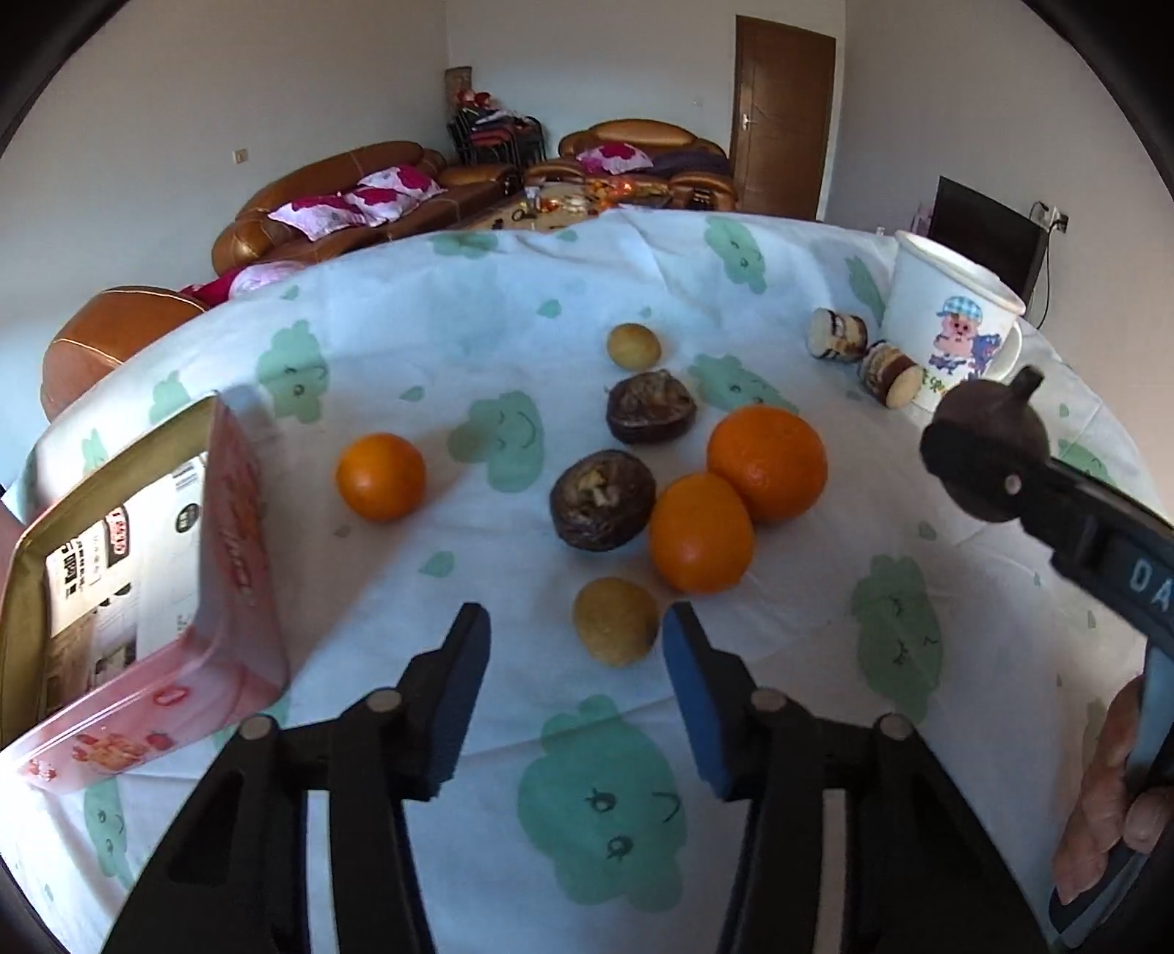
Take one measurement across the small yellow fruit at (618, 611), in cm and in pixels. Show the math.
Physical size ≈ 2.5 cm
Edge pixels: (598, 661), (630, 582)
Size in the image = √((630 − 598)² + (661 − 582)²) = 85 px
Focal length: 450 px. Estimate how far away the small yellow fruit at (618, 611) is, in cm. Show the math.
Depth = focal length × physical size / size in the image = 450 × 2.5 / 85 = 13.2 cm
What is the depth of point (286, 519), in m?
0.175
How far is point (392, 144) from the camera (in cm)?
232.5
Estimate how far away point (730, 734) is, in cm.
6.7
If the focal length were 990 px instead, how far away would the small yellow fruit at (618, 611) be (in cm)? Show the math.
Depth = focal length × physical size / size in the image = 990 × 2.5 / 85 = 29.1 cm
